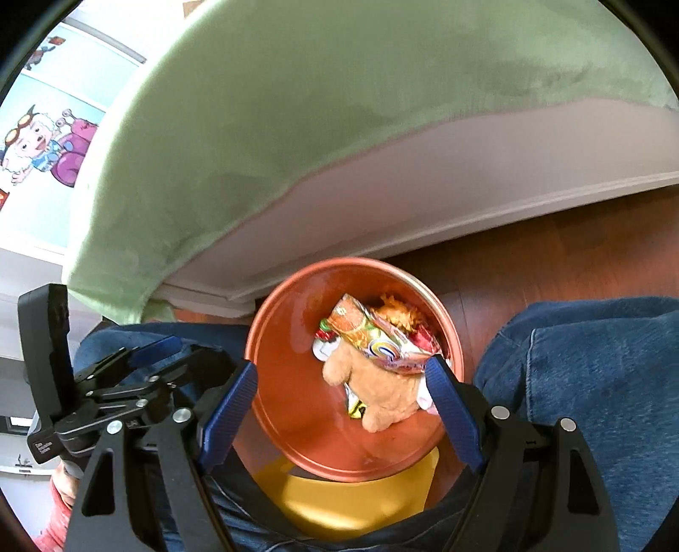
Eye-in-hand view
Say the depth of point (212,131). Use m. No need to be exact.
0.14 m.
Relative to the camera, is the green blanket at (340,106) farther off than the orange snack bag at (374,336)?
No.
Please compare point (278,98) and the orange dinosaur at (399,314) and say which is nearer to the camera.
Point (278,98).
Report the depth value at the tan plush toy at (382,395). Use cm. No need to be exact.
32 cm.
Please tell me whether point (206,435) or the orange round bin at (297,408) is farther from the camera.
The orange round bin at (297,408).
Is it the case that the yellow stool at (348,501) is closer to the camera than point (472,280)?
Yes.
